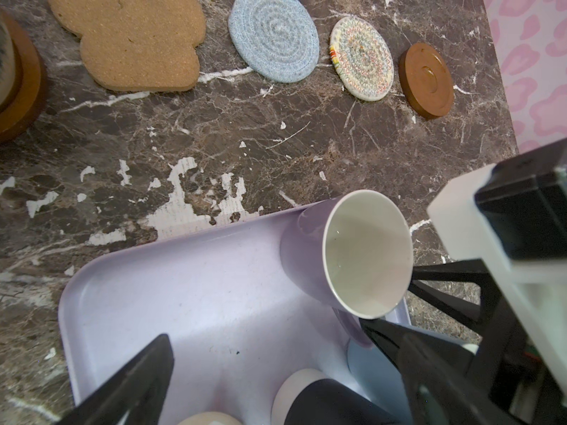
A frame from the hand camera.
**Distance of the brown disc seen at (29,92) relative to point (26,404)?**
~199 millimeters.

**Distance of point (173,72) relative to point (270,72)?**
~98 millimeters.

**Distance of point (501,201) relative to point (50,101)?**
~282 millimeters.

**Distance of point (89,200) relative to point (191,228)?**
~77 millimeters.

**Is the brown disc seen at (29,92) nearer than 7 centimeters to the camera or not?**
No.

